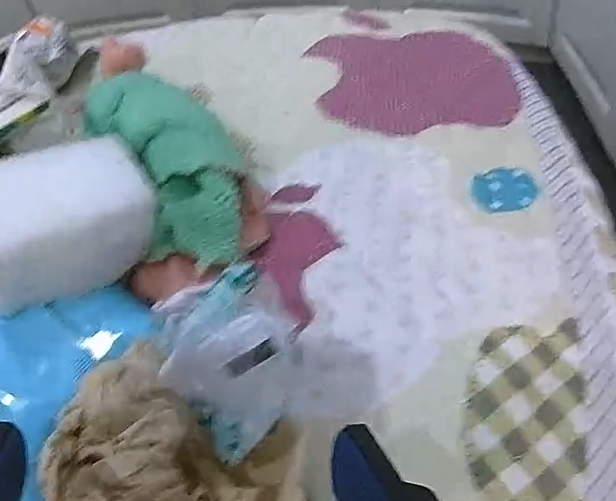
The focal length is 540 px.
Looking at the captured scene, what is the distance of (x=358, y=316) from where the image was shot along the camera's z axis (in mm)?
188

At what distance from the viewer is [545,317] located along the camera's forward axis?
0.601ft

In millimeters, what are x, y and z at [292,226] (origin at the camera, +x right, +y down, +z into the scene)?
(-6, -10, 217)

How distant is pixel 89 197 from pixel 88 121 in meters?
0.071

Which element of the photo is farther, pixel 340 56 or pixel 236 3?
pixel 236 3

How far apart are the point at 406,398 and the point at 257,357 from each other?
6.9cm

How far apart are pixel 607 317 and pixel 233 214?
14.8 cm

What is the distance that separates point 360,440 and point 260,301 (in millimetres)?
49

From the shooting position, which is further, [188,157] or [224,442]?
[188,157]

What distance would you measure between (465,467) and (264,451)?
0.217ft

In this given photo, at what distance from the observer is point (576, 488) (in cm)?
14.2

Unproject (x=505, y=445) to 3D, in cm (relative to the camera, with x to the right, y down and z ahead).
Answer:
(6.5, 5.8, 15.3)

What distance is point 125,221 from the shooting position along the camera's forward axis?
15.5 cm

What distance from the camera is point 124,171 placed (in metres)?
0.159

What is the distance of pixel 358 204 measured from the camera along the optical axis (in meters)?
0.225

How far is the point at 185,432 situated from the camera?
0.126 m

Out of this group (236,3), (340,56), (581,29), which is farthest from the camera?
(236,3)

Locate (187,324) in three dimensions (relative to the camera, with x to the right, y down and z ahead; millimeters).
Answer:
(-29, 18, 125)

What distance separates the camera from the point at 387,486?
3.59 inches

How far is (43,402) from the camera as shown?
0.448 ft

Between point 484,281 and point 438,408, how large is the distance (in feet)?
0.181

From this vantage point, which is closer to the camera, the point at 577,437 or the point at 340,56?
the point at 577,437

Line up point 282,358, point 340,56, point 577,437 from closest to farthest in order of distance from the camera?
1. point 282,358
2. point 577,437
3. point 340,56
